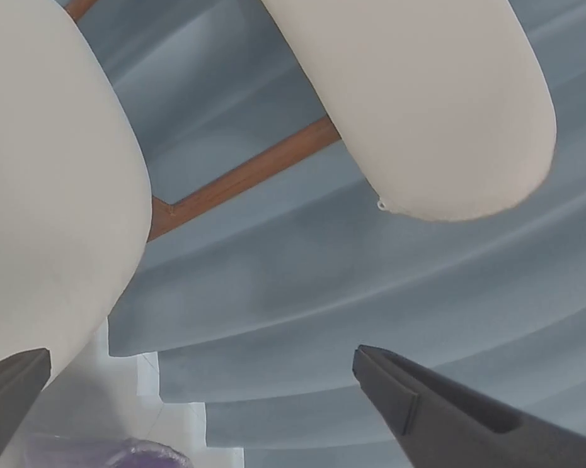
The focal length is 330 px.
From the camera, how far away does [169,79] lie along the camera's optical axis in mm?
379

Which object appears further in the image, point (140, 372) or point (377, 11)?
point (140, 372)

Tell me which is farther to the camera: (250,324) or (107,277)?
(250,324)

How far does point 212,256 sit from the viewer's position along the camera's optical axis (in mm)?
539

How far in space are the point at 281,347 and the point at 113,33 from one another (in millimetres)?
602

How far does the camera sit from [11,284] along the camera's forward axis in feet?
0.450

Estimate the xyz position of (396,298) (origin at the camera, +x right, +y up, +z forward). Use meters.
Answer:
(0.168, -0.104, 0.536)

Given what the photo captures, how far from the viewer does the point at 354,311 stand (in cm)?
55.7

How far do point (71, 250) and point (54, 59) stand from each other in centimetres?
18.1

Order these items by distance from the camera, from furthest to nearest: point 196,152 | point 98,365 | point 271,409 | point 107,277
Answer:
point 271,409 → point 98,365 → point 196,152 → point 107,277

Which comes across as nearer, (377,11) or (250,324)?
(377,11)

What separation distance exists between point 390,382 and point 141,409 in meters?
0.752

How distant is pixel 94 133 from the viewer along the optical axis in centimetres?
23.8

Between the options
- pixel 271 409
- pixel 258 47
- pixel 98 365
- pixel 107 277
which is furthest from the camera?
pixel 271 409

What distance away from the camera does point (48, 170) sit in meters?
0.182

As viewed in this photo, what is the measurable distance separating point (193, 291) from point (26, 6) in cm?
47.7

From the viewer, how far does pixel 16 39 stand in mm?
171

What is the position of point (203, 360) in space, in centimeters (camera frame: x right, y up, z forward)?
(-17.4, -26.9, 64.6)

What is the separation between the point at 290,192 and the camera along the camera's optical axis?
0.482 m

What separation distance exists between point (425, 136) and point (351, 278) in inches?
10.22

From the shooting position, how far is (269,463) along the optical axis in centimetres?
82.6

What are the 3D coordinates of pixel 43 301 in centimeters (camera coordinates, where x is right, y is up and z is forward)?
(-14.4, -4.5, 15.4)

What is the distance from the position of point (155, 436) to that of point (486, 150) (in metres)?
0.810
